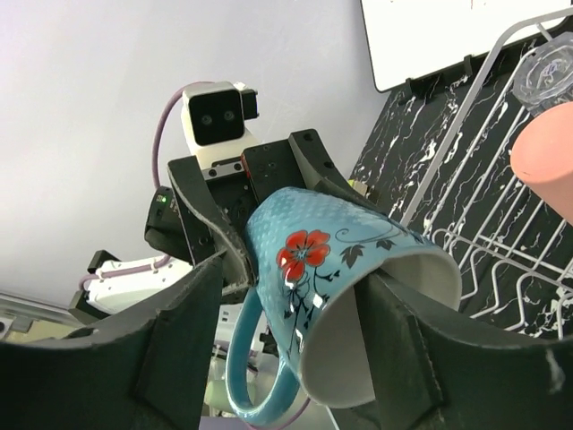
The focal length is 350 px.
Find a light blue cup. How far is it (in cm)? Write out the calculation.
Pixel: (313, 242)
Edge pixels: (332, 406), (361, 208)
Size in pixels = √((361 - 332)² + (406 - 208)²) = 200 px
Actual size ≈ 8.7 cm
Depth = focal length · actual size / size in pixels = 350 · 8.7 / 200 = 15.2 cm
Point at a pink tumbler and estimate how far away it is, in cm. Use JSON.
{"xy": [542, 152], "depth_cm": 23.6}
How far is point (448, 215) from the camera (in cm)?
50.1
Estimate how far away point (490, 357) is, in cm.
4.5
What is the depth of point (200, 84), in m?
0.274
